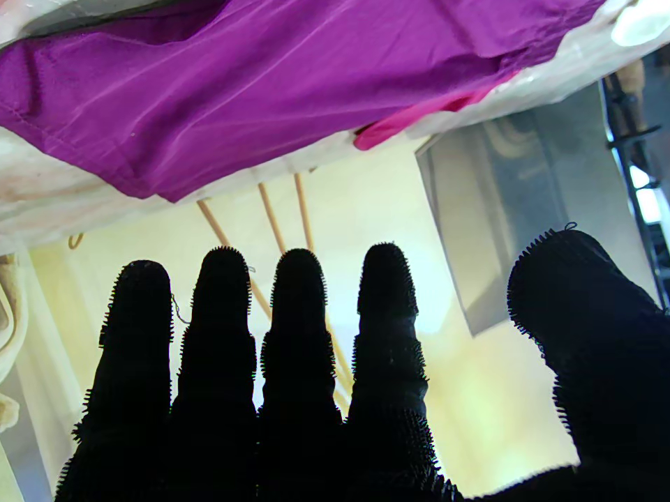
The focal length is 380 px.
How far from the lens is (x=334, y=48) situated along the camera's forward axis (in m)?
0.250

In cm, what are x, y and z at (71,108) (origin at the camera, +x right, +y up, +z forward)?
(-12.9, 7.0, 17.4)

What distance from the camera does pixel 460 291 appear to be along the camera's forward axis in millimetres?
748

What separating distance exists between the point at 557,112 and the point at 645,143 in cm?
66.5

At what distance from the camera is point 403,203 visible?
705mm

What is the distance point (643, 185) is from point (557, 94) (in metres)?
0.711

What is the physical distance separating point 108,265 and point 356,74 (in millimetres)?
395

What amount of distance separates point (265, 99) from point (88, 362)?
394 mm

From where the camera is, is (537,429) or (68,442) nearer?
(68,442)

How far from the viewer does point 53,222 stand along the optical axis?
34.9 centimetres

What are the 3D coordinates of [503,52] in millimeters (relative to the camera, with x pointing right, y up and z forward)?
(153, 182, 369)

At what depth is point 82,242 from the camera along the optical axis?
0.465m

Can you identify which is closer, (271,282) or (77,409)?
(77,409)

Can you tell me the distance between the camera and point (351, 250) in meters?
0.652

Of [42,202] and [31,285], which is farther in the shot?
[31,285]

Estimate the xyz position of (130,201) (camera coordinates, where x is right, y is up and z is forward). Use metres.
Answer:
(-0.214, 0.052, 0.381)

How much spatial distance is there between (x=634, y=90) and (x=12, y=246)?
1738 millimetres

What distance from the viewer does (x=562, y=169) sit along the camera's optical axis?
35.34 inches

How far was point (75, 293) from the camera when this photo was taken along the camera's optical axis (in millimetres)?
455

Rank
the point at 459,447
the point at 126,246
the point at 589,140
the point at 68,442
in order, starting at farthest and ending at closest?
the point at 589,140
the point at 459,447
the point at 126,246
the point at 68,442

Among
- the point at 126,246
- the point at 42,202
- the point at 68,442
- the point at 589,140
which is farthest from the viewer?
the point at 589,140

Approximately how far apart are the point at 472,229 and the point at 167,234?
56.0 centimetres

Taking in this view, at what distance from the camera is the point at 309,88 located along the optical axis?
28.7 cm
